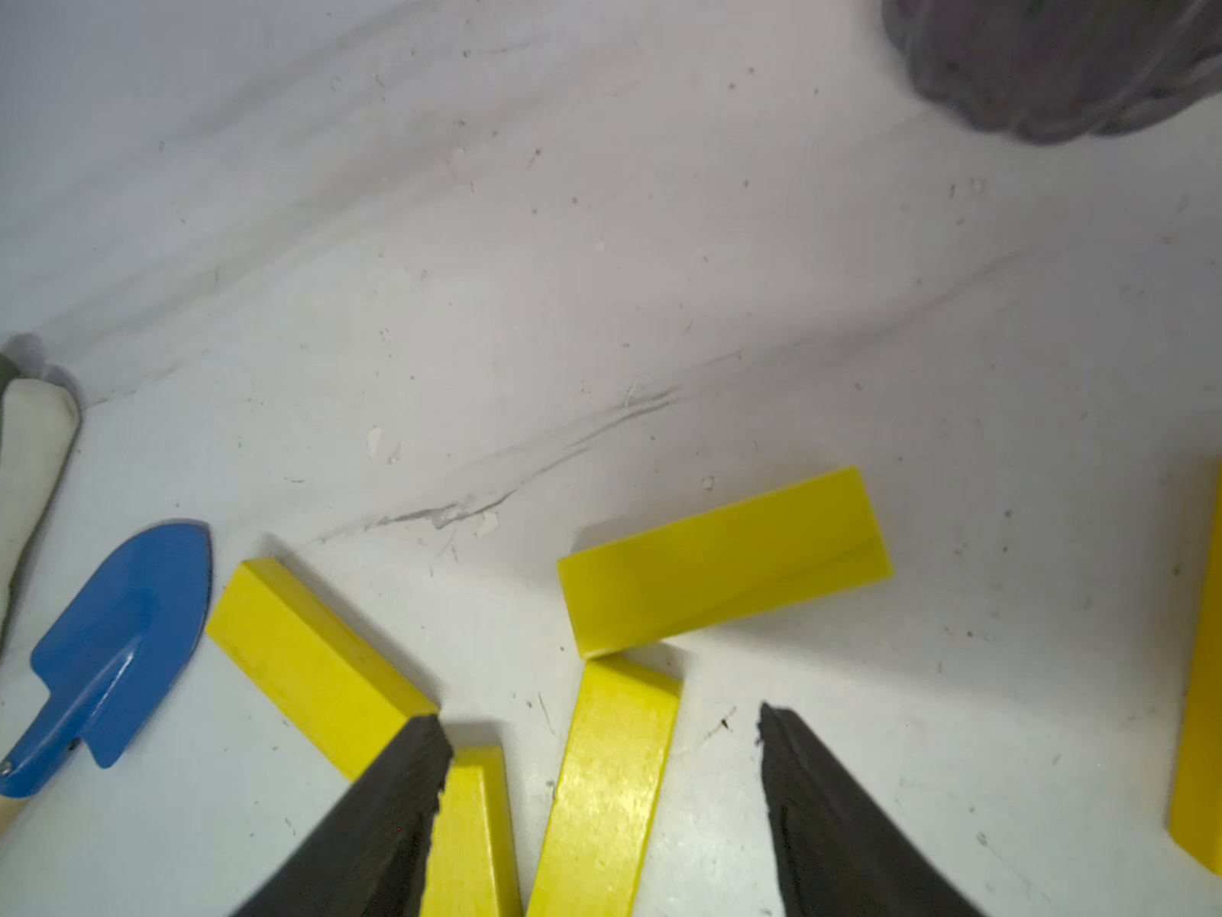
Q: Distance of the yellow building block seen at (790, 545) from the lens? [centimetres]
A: 14 centimetres
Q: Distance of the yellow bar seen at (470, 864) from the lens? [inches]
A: 6 inches
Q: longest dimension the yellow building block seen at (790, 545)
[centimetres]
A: 9 centimetres
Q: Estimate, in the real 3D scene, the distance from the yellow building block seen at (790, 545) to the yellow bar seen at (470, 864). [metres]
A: 0.13 metres
